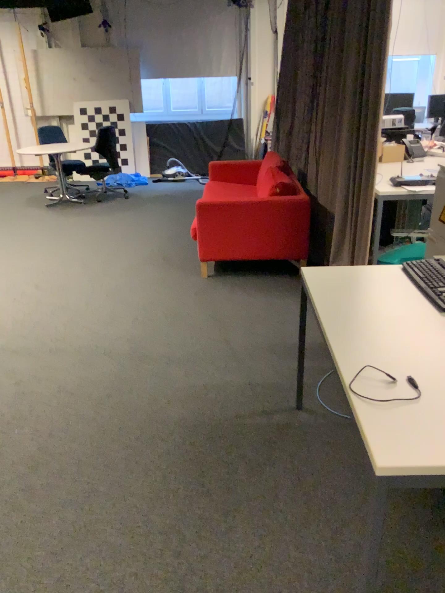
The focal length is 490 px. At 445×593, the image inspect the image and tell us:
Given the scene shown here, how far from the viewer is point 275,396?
2.47m

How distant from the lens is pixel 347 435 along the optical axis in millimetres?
2193

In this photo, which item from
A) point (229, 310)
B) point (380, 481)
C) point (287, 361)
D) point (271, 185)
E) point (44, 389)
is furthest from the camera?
point (271, 185)

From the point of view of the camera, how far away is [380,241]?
13.4 ft

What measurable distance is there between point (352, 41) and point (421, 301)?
7.75ft

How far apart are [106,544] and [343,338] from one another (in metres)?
1.08

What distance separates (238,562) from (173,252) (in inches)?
131

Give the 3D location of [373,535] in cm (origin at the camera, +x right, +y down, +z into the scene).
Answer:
(34, 55, 110)

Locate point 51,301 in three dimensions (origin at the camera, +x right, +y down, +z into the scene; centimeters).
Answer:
(-126, 8, 364)

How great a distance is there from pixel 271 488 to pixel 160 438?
57 cm

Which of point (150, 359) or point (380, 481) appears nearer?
point (380, 481)

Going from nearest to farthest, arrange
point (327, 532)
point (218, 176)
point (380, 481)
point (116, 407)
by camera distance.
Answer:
point (380, 481) < point (327, 532) < point (116, 407) < point (218, 176)

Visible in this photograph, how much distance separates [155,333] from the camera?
313 centimetres

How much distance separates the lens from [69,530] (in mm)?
1761

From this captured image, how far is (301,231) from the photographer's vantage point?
12.8ft

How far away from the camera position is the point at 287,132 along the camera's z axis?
163 inches

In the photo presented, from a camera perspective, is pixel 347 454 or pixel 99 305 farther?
pixel 99 305

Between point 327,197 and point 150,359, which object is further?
point 327,197

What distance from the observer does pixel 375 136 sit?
295 centimetres

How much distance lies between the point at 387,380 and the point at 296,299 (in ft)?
7.29

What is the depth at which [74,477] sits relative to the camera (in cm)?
200

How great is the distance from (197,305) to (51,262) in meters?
1.71

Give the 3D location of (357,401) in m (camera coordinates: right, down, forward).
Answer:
(0.34, 0.28, 1.23)
